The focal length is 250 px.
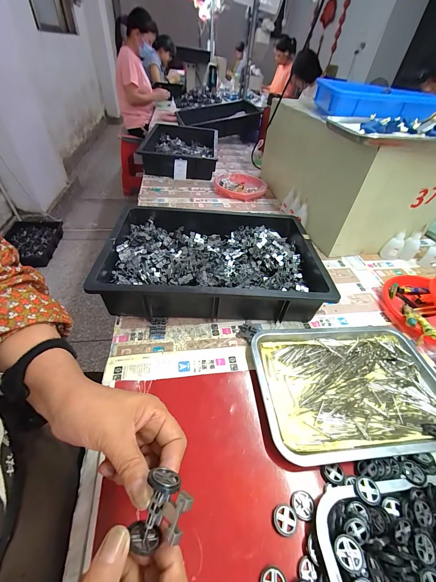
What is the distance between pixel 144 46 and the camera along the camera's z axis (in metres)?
2.075

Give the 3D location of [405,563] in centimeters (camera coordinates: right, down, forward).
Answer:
(19.0, 27.6, 25.0)

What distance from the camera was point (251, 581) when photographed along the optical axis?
0.250 meters

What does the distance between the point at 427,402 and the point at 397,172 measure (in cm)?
50.9

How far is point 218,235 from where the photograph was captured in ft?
2.172

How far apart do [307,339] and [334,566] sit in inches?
11.54

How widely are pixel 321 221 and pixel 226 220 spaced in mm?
491

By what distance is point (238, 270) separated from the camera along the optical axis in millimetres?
559

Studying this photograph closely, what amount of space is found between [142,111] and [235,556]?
2863mm

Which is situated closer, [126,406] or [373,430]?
[126,406]

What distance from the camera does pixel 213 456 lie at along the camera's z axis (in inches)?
12.90

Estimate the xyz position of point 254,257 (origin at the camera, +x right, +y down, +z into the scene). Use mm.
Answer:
(86, -78, 582)

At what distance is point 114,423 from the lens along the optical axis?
0.215 m

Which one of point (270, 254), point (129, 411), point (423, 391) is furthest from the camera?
point (270, 254)

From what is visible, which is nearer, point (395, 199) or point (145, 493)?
point (145, 493)

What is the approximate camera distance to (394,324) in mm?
542

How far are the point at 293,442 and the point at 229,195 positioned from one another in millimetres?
842

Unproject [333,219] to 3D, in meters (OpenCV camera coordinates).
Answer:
(0.431, -0.267, 0.914)

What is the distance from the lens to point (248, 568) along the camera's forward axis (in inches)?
10.07

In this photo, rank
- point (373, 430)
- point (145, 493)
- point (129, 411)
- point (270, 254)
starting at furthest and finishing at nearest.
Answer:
1. point (270, 254)
2. point (373, 430)
3. point (129, 411)
4. point (145, 493)

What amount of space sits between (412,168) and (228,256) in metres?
0.475

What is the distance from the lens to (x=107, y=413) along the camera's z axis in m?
0.216

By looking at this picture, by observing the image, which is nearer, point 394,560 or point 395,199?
point 394,560
